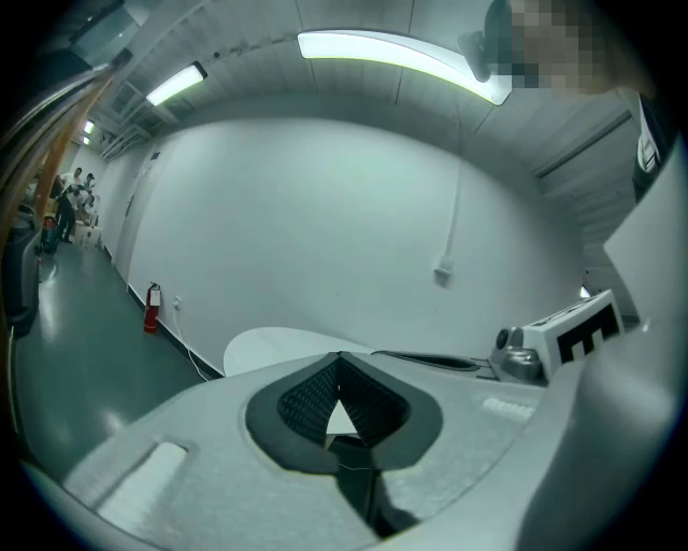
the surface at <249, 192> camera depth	39.3 inches
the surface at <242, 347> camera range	17.8 inches
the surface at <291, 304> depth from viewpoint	35.9 inches
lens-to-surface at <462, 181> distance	34.8 inches
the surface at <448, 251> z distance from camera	33.9 inches
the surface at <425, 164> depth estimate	35.9 inches
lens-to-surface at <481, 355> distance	31.3 inches
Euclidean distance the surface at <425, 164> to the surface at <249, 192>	48.6 inches
